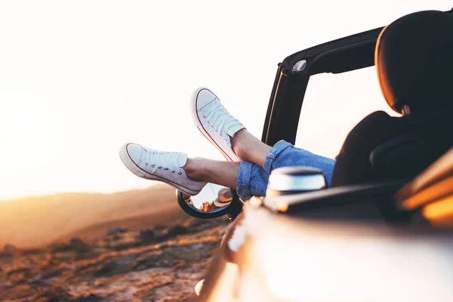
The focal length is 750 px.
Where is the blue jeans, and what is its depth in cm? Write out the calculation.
Pixel: (275, 161)
Edges: (237, 180), (333, 159)
Apparent size = √((333 − 237)² + (180 − 159)²) = 98 px
Actual size ≈ 26.2 cm
Distance from the camera = focal length × actual size ÷ apparent size = 750 × 26.2 ÷ 98 = 200.5 cm
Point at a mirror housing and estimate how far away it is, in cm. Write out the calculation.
Pixel: (211, 202)
Edges: (177, 201), (243, 203)
Apparent size = √((243 − 177)² + (203 − 201)²) = 66 px
Actual size ≈ 19.1 cm
Distance from the camera = focal length × actual size ÷ apparent size = 750 × 19.1 ÷ 66 = 217.0 cm
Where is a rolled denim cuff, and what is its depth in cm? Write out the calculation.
Pixel: (244, 180)
Edges: (243, 199), (245, 161)
Apparent size = √((245 − 243)² + (199 − 161)²) = 38 px
Actual size ≈ 10.4 cm
Distance from the camera = focal length × actual size ÷ apparent size = 750 × 10.4 ÷ 38 = 205.3 cm
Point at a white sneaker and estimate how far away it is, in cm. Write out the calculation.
Pixel: (159, 167)
Edges: (119, 149), (204, 186)
Apparent size = √((204 − 119)² + (186 − 149)²) = 93 px
Actual size ≈ 27.5 cm
Distance from the camera = focal length × actual size ÷ apparent size = 750 × 27.5 ÷ 93 = 221.8 cm
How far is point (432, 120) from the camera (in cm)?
142.5
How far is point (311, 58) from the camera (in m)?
2.148
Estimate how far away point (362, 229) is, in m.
1.187
